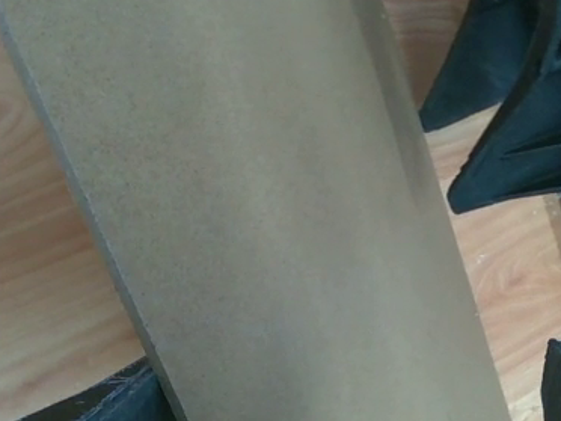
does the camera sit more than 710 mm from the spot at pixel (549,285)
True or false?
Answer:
false
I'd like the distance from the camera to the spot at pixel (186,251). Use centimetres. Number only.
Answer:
12.2
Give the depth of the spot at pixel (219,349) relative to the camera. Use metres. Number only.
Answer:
0.123
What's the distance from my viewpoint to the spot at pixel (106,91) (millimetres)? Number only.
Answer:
114
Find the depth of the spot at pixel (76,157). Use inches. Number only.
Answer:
4.1
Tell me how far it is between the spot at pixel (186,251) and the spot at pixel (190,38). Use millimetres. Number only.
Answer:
48
